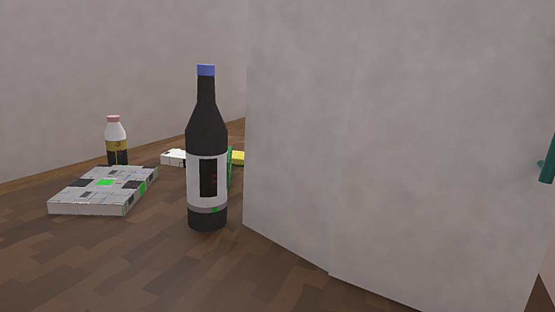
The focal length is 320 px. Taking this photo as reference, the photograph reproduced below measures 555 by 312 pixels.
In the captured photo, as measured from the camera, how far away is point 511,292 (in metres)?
0.38

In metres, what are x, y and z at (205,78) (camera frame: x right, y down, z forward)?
(-0.120, -0.130, 0.528)

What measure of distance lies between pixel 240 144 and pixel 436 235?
833 mm

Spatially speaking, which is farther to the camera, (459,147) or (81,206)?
(81,206)

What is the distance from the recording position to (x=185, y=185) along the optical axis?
0.79 meters

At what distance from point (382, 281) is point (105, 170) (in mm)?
673

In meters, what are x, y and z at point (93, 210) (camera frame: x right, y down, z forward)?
(-0.363, 0.108, 0.625)

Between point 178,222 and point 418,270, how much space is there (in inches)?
16.96

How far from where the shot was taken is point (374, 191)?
425 mm

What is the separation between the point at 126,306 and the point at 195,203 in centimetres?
20.3

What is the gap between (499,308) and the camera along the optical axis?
0.39 meters

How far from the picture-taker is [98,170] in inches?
30.53

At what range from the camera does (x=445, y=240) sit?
0.40 m

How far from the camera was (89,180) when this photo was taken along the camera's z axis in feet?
2.37

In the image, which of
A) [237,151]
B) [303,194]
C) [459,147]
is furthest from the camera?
[237,151]

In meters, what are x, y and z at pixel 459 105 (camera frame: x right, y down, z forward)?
(0.203, -0.057, 0.353)

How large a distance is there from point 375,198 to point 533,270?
0.19m

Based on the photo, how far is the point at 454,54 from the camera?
1.127ft

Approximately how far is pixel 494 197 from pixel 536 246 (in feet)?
0.22

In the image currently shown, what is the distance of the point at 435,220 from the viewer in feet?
1.30

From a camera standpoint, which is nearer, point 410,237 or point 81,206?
point 410,237

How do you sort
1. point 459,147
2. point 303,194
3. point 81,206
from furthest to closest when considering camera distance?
point 81,206 > point 303,194 > point 459,147
